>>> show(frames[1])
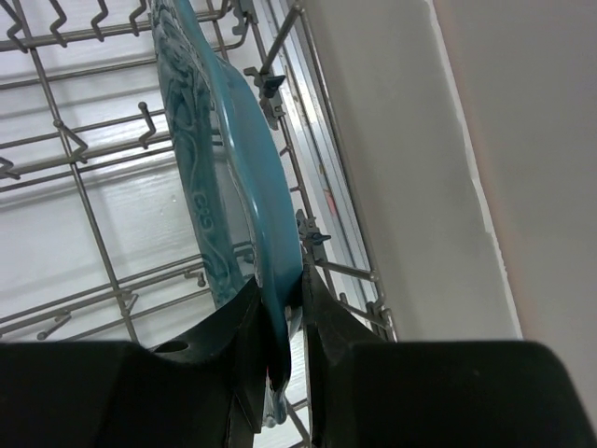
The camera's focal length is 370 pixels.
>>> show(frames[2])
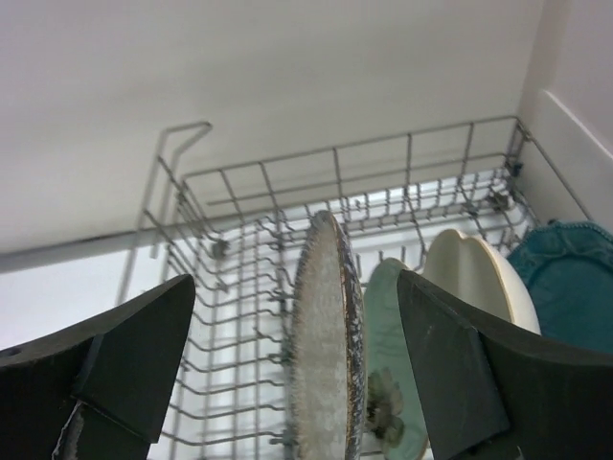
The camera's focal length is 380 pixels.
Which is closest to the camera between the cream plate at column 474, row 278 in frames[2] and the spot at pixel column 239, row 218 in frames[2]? cream plate at column 474, row 278 in frames[2]
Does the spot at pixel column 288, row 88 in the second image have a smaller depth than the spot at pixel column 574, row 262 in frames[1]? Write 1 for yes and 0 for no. 0
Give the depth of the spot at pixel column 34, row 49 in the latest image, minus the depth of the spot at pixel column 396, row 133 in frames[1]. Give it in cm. 18.1
